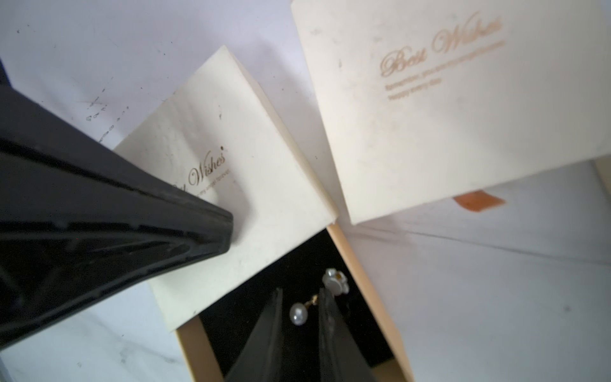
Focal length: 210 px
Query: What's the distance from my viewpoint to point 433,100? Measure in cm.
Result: Point 433,100 sits about 7.7 cm away.
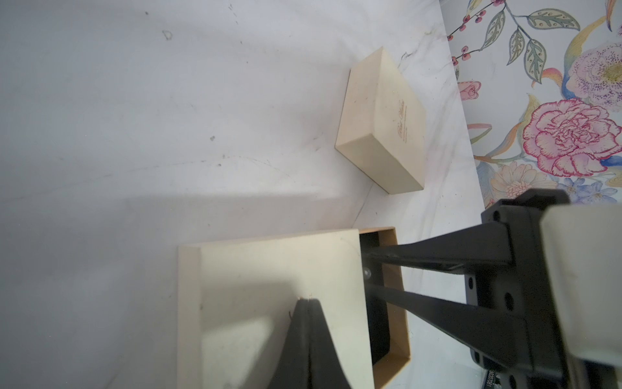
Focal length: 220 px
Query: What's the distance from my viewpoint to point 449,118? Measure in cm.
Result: Point 449,118 sits about 42.6 cm away.
